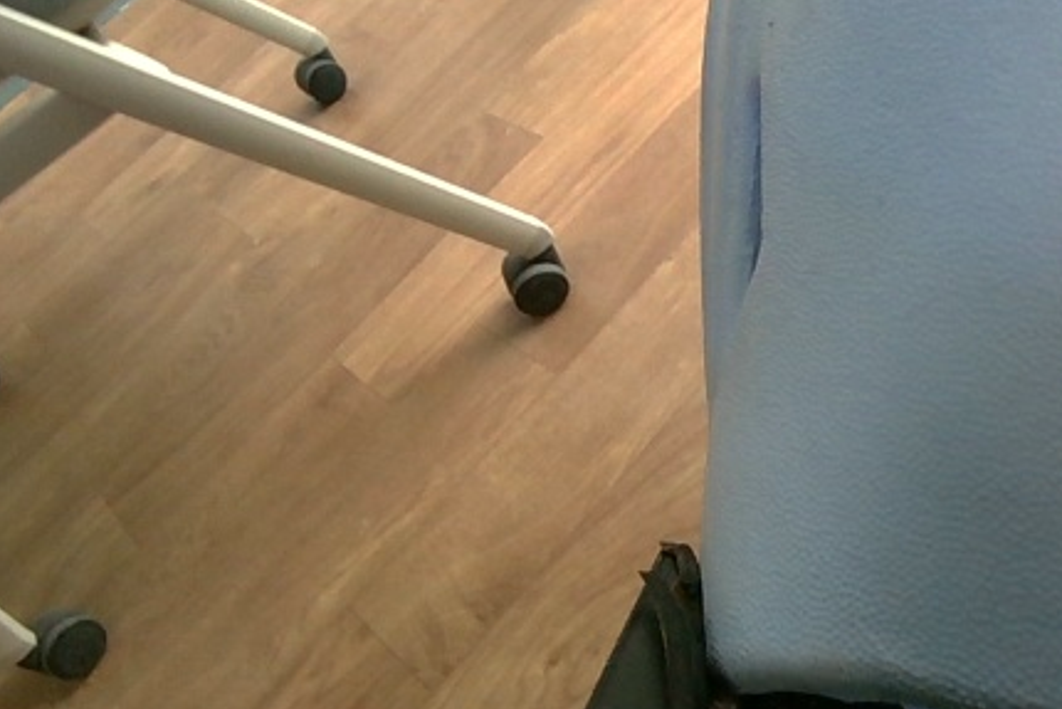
**In this image, is the small wheel at (70, 638) narrower than 2 cm? True or false?**
False

**i need the depth for the small wheel at (70, 638)**
74.7 cm

**What's the distance to the caster wheel at (537, 280) from the camera position?**
76.1 cm

